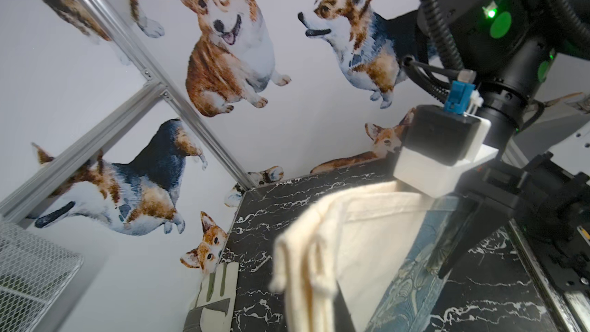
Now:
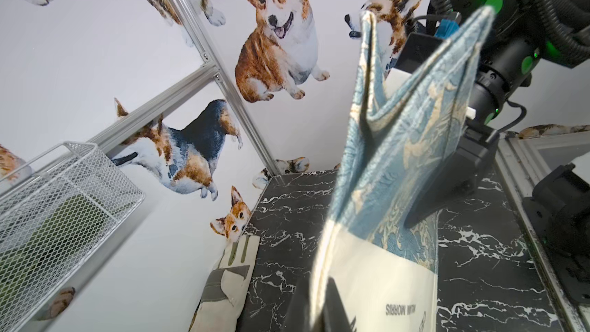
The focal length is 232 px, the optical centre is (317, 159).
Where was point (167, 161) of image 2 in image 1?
[116, 203]
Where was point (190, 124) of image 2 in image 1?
[139, 154]
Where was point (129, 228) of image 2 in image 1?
[77, 291]
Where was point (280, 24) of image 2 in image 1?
[228, 29]
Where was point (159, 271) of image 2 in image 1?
[123, 330]
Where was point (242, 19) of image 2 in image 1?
[183, 27]
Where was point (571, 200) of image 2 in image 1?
[548, 191]
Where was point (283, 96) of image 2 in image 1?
[244, 106]
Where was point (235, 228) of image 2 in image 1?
[210, 256]
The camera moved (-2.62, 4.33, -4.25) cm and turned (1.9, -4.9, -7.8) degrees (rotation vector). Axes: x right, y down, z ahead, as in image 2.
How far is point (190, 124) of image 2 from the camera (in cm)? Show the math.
Same point in image 1: (139, 154)
Lens distortion: small
Without the rotation = (139, 154) rotated by (-1.9, 4.9, 7.8) degrees = (171, 140)
Disparity in x = 171 - 190 = -19 px
Pixels from centre = 171 - 317 = -146 px
Depth = (focal length * move right - pixels from centre * move ahead) / disparity = (232 * (-2.62) - (-146) * (-4.25)) / (-19) = (-607.84 - 620.5) / (-19) = -1228.34 / (-19) = 64.6 cm
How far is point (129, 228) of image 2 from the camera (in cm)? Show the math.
Same point in image 1: (77, 291)
Lens distortion: small, but non-square pixels can throw off triangulation
Depth ≈ 48.9 cm
